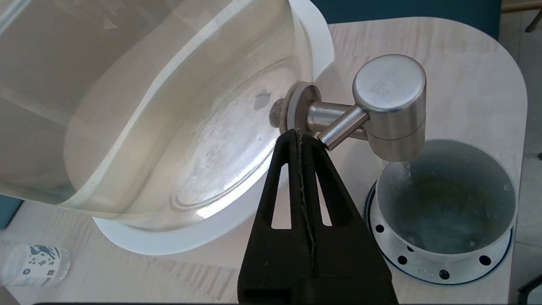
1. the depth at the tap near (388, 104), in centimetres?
10.8 centimeters.
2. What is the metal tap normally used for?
Controlling the flow of liquid
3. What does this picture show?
A black gripper reaches toward a metal tap on a translucent container, with a cup on a spotted saucer below the tap on a pale table.
